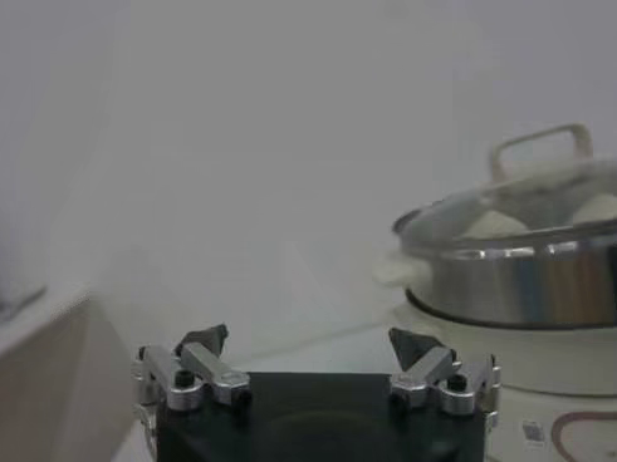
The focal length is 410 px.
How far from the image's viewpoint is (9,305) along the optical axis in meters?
0.684

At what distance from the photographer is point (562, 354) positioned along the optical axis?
304mm

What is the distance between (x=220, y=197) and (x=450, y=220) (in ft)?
1.243

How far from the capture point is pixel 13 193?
688 mm

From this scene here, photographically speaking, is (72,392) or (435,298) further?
(72,392)

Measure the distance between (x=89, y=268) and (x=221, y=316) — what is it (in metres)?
0.247

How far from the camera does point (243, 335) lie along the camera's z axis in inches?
28.94

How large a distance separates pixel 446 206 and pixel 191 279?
0.440 m

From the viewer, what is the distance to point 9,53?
25.91 inches

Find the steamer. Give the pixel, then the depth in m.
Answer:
(593, 283), 0.284 m

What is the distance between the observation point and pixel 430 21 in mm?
673

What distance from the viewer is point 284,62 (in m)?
0.677

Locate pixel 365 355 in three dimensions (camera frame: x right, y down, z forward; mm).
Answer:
(86, 191, 636)

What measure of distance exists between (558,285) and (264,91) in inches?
21.01

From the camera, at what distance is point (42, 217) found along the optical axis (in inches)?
27.36

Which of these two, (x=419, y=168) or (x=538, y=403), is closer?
(x=538, y=403)

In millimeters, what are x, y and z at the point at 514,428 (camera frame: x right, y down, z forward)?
(173, 166, 350)

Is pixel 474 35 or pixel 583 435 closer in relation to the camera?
pixel 583 435
